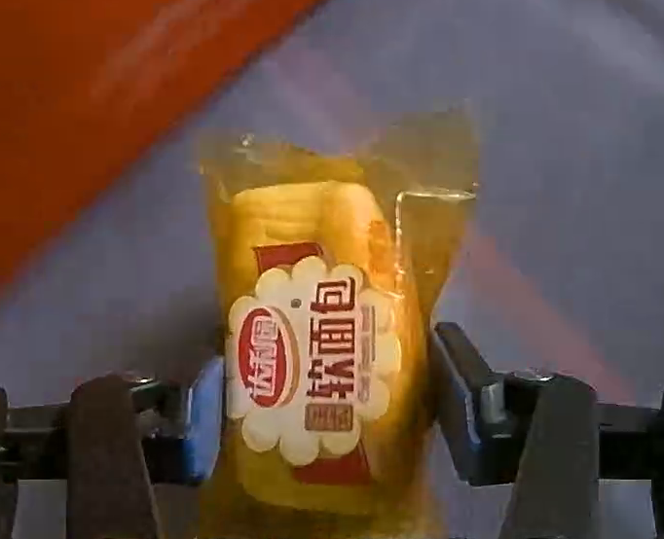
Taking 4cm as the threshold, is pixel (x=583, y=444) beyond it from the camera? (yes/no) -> yes
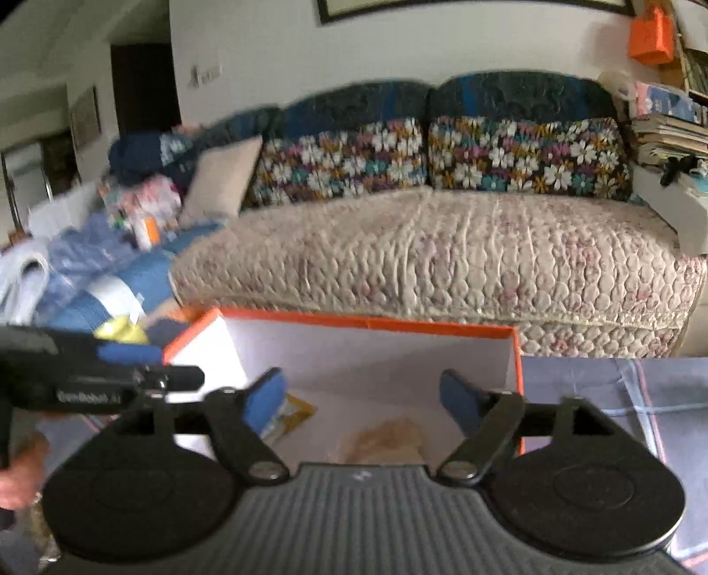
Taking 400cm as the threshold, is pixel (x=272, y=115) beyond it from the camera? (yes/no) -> no
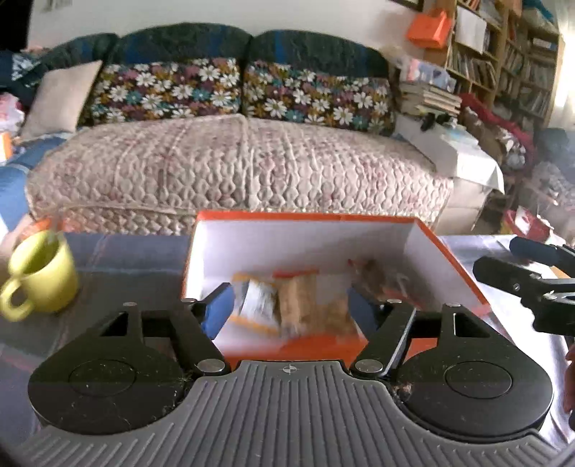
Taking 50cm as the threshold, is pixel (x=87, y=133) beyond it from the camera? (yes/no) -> yes
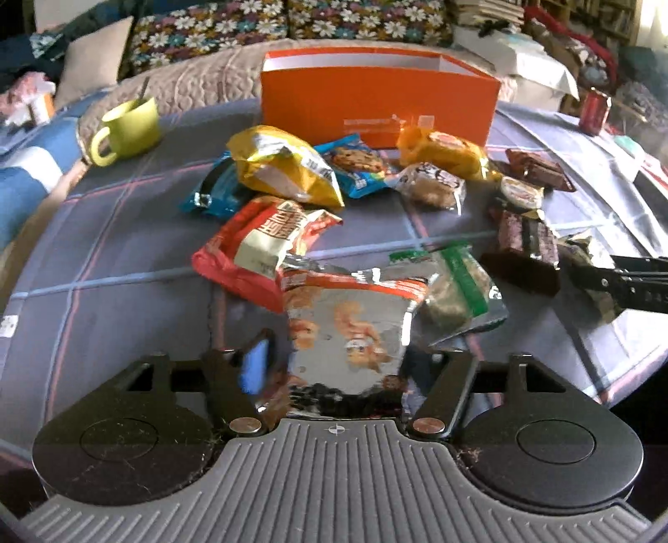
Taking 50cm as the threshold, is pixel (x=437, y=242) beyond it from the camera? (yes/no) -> no
